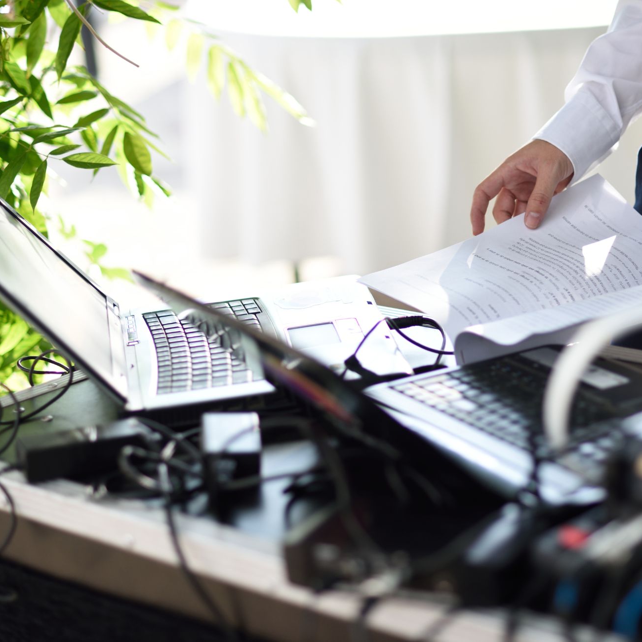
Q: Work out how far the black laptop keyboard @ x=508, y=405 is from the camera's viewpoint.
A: 45.2 inches
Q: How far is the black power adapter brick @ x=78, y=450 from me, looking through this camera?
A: 43.3 inches
